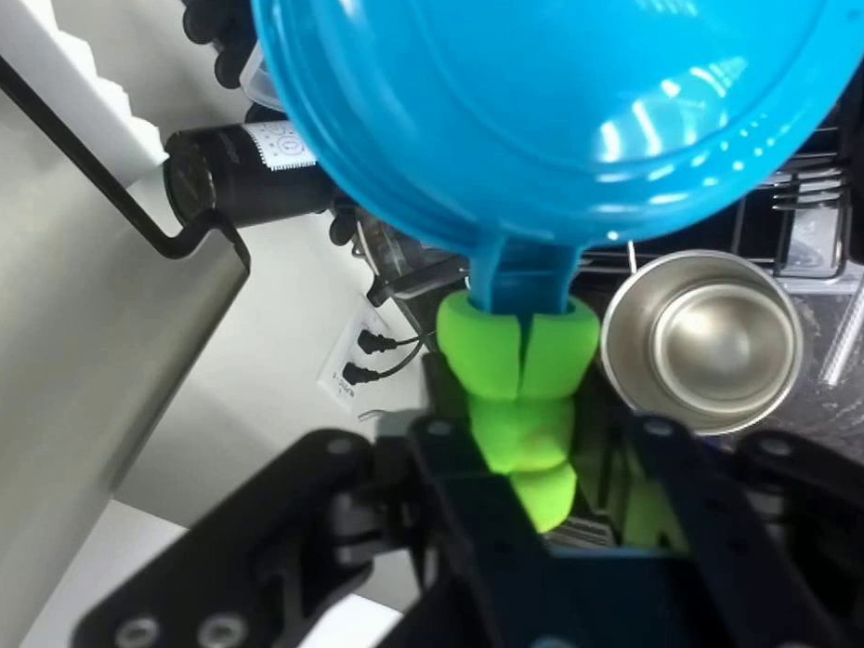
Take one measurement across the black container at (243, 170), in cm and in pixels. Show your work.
Real span ~ 7.1 cm
Opposite edges: (244, 125), (256, 223)
Apparent span = sqrt((256 - 244)**2 + (223 - 125)**2) = 99 px
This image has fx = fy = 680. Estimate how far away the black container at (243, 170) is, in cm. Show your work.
Distance from the camera = focal length * real span / apparent span = 680 * 7.1 / 99 = 48.8 cm
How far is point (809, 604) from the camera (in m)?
0.075
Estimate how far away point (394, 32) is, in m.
0.101
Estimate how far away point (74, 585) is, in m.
0.399
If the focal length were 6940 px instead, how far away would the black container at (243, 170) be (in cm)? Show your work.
Distance from the camera = focal length * real span / apparent span = 6940 * 7.1 / 99 = 497.7 cm
